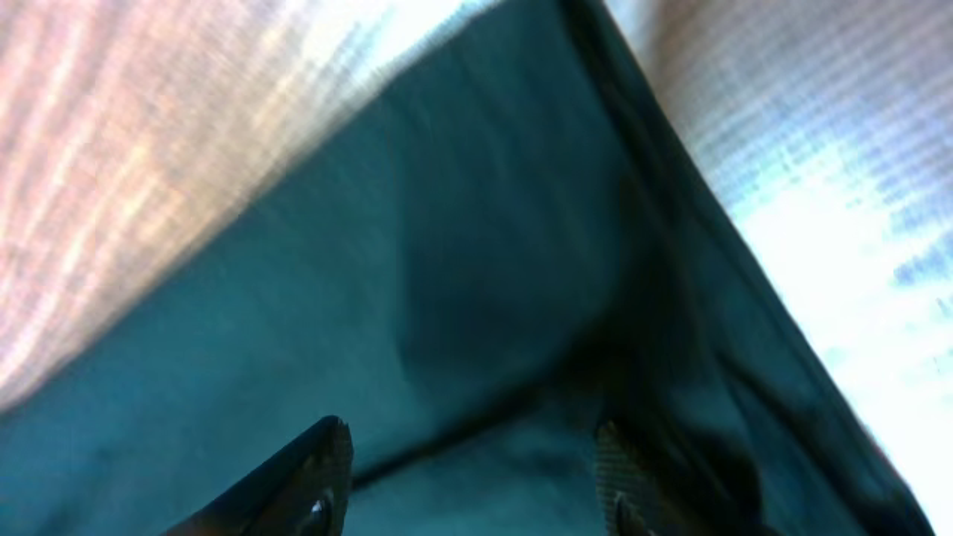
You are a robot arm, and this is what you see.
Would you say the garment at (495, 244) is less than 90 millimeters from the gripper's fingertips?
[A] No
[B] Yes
B
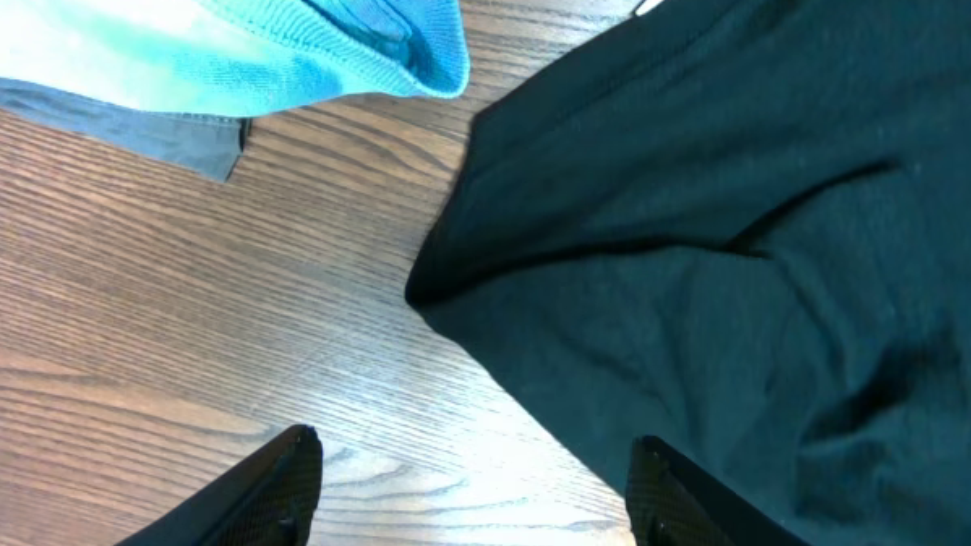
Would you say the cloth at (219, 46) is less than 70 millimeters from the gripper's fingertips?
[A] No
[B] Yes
A
